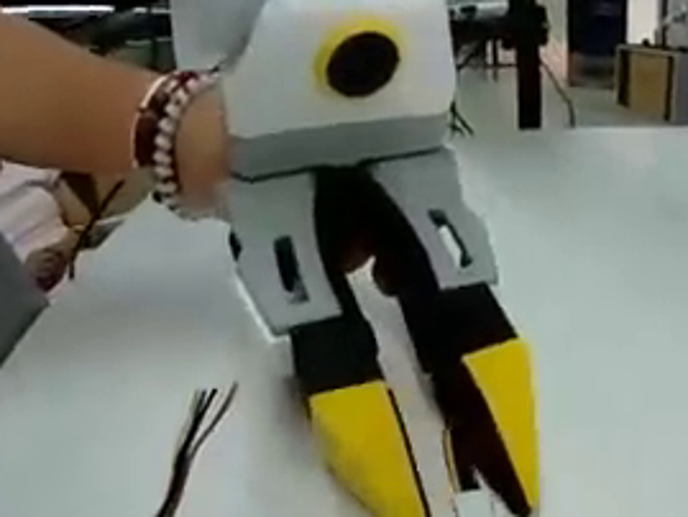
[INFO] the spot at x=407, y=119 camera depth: 17.9 cm
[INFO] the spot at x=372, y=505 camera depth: 13.0 cm
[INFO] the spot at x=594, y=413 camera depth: 16.2 cm
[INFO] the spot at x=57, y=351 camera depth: 28.4 cm
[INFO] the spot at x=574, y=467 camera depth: 14.2 cm
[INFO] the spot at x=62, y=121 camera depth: 26.4 cm
